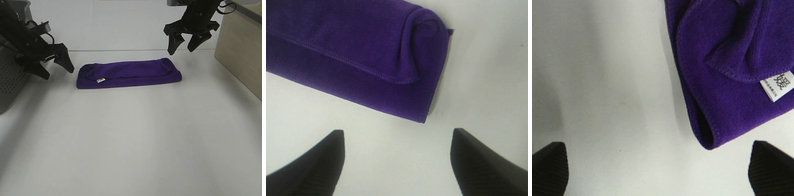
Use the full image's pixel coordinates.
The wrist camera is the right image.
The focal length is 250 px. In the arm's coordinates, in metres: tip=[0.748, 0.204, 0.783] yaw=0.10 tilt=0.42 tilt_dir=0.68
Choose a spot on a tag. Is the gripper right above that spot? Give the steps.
Tag: pixel (778, 84)
Going straight down, the gripper lands at: (624, 123)
Offset right in the image ~ 0.135 m
Offset up in the image ~ 0.027 m
Image right, in the arm's axes = (cos(yaw), sin(yaw)) = (cos(0.10), sin(0.10)) = (0.995, 0.100)
Image up, in the arm's axes = (-sin(yaw), cos(yaw)) = (-0.100, 0.995)
Move = offset right * image right + offset up * image up = 0.135 * (0.995, 0.100) + 0.027 * (-0.100, 0.995) = (0.132, 0.040) m
Target = tip + move = (0.748, 0.204) + (0.132, 0.040) = (0.880, 0.244) m
Distance to move = sqrt(0.132**2 + 0.040**2) = 0.138 m
Lined up (within 0.02 m)? 0.138 >= 0.02, so no
